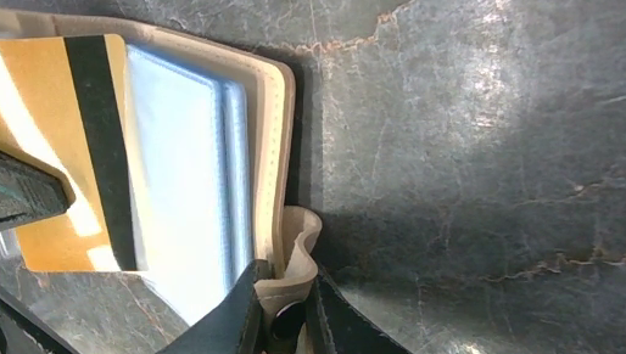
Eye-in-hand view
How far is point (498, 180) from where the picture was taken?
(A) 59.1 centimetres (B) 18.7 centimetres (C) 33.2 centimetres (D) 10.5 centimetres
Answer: D
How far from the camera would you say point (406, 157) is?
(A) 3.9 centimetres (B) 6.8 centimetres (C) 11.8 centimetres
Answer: C
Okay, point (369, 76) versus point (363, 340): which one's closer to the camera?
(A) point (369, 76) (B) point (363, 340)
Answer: B
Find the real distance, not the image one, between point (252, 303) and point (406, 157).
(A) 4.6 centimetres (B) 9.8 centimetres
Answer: A
